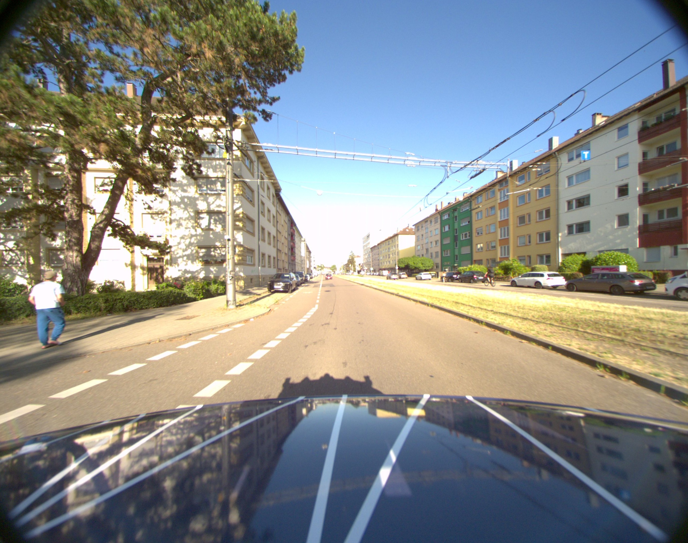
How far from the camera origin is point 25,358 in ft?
17.2

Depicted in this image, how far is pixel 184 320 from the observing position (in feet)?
28.8

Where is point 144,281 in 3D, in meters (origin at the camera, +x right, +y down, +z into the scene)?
(-17.69, 0.64, 21.30)

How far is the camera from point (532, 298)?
1039 cm

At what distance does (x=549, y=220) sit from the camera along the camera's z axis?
29.8 m

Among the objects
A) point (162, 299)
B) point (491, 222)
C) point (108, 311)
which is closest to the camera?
point (108, 311)

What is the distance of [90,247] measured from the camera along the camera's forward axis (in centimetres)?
1073

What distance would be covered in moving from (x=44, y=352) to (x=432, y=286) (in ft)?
58.8

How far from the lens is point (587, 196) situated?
25896 mm

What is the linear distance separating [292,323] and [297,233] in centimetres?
6430

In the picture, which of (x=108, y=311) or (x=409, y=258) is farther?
(x=409, y=258)

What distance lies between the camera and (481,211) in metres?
42.9

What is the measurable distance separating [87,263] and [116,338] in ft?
23.5

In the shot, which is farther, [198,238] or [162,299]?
[198,238]

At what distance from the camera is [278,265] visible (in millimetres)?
38473

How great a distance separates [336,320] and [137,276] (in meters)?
22.2

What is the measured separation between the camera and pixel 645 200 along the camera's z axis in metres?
20.9

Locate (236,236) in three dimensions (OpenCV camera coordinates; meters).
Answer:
(-9.69, -3.36, 21.47)

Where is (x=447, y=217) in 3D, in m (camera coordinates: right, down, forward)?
(22.84, -12.63, 53.99)

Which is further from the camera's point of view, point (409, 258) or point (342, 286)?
point (409, 258)

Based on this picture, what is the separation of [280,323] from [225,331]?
1.74 m

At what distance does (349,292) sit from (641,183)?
27.8 m

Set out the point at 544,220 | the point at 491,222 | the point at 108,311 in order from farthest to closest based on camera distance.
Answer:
1. the point at 491,222
2. the point at 544,220
3. the point at 108,311
